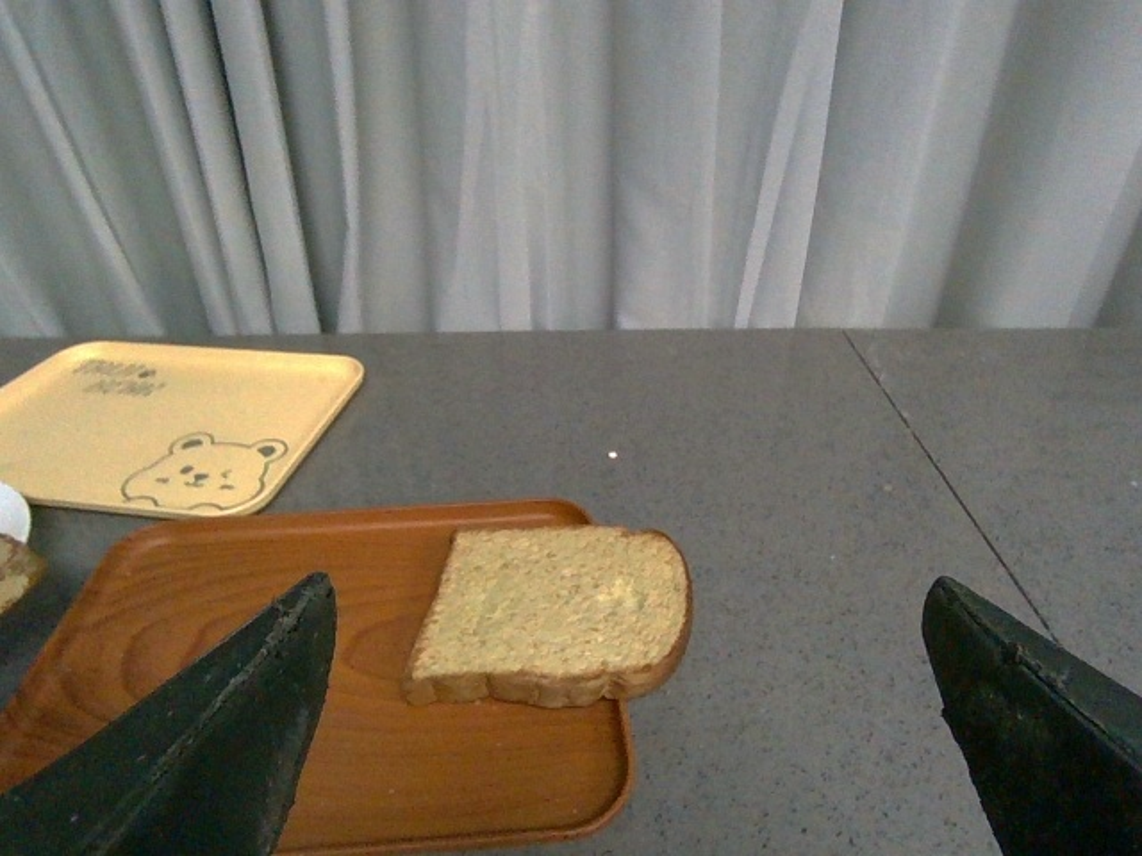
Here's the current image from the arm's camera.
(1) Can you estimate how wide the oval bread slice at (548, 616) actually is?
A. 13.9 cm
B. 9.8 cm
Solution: A
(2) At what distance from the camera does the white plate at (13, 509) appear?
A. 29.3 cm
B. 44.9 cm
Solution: B
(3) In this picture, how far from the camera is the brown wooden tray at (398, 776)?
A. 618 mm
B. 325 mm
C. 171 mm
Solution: B
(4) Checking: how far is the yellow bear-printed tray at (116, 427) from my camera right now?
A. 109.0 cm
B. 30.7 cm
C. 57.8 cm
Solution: C
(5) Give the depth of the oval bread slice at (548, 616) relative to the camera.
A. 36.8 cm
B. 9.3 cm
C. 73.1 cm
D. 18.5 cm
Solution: A
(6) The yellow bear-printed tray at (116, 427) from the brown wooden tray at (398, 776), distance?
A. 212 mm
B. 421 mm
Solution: B
